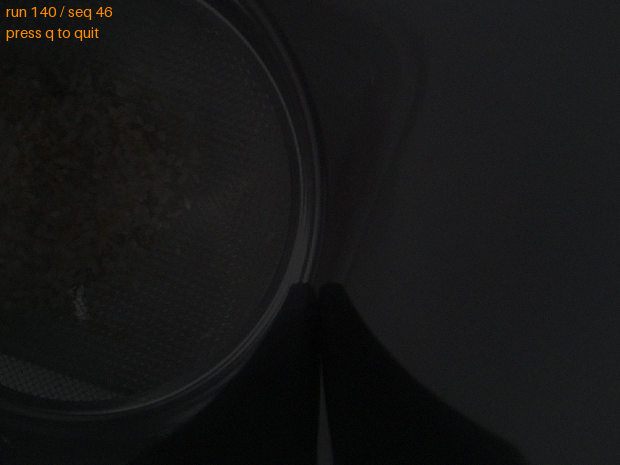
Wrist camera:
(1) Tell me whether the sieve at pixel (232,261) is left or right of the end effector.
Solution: left
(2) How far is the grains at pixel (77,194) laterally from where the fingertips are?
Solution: left: 99 mm
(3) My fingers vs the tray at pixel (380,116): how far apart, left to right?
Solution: right: 34 mm
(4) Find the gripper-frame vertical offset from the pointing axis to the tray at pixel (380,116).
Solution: up: 36 mm
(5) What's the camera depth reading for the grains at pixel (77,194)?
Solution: 209 mm
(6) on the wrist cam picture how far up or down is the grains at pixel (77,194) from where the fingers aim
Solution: up: 6 mm
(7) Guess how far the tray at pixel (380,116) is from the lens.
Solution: 217 mm
